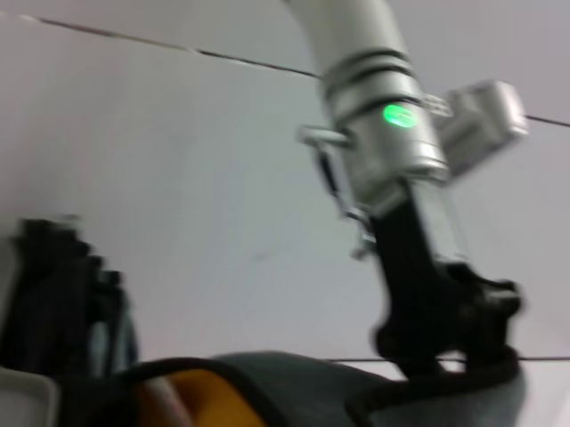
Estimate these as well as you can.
**Question:** Where along the depth axis is the spot at pixel [208, 172], counting from the camera?
**Answer:** 61.1 cm

**Question:** Where along the depth axis is the spot at pixel [538, 108], counting from the camera?
**Answer:** 71.1 cm

**Question:** Where along the depth axis is the spot at pixel [54, 57], counting from the camera?
**Answer:** 52.8 cm

